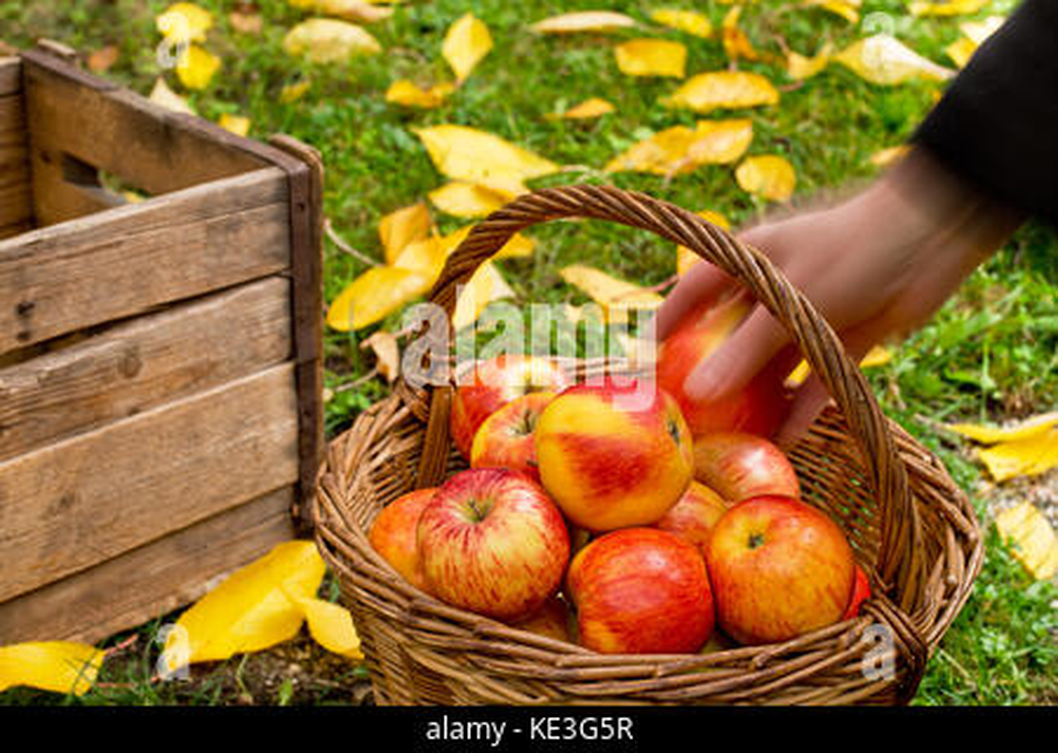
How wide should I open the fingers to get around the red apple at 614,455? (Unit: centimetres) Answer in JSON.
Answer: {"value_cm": 7.7}
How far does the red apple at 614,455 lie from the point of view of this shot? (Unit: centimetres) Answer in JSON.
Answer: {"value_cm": 89.9}
